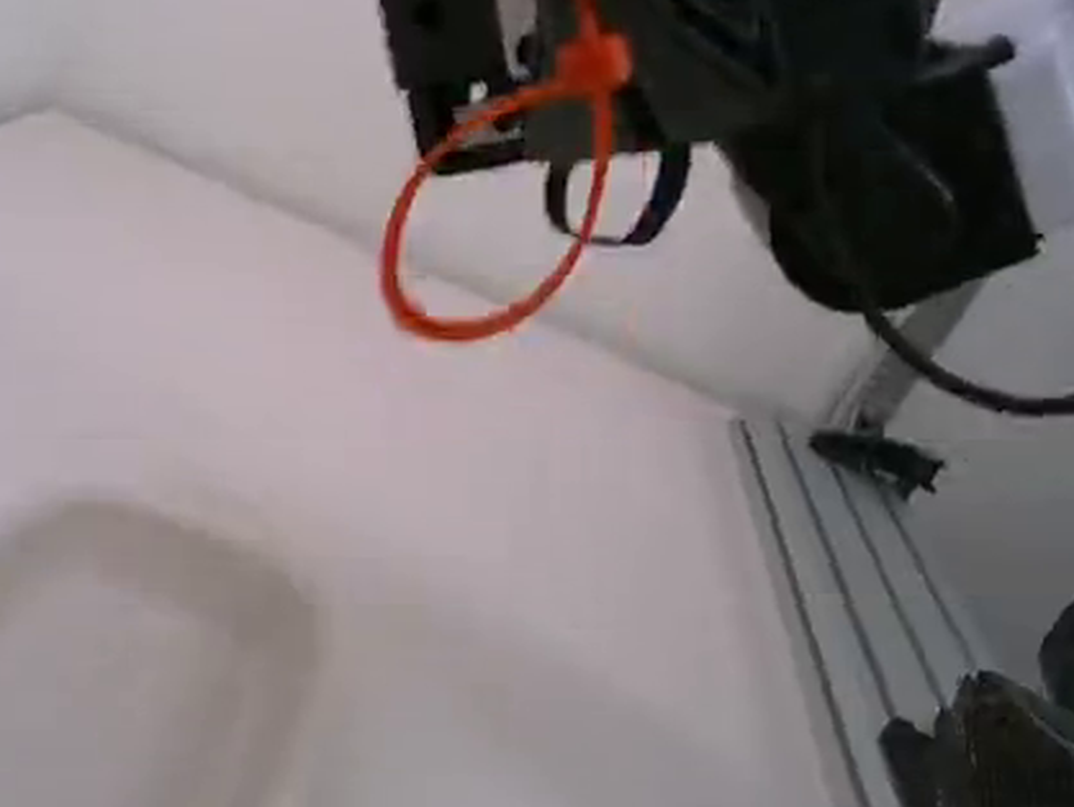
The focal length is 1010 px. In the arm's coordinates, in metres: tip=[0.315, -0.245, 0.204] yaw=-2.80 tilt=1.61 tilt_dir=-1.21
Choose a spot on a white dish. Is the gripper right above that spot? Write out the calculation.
White dish: pixel (116, 690)
Going straight down, the gripper lands: below the image
Gap right in the image: about -0.054 m
Gap up in the image: about 0.225 m
Image right, in the arm's axes = (cos(yaw), sin(yaw)) = (cos(-2.80), sin(-2.80)) = (-0.942, -0.335)
Image up, in the arm's axes = (-sin(yaw), cos(yaw)) = (0.335, -0.942)
Move = gap right * image right + gap up * image up = -0.054 * (-0.942, -0.335) + 0.225 * (0.335, -0.942) = (0.126, -0.194) m
Target = tip + move = (0.315, -0.245) + (0.126, -0.194) = (0.441, -0.439) m
Length of the move = sqrt(0.126^2 + (-0.194)^2) = 0.231 m
Lined up (within 0.02 m)? 0.231 >= 0.02, so no
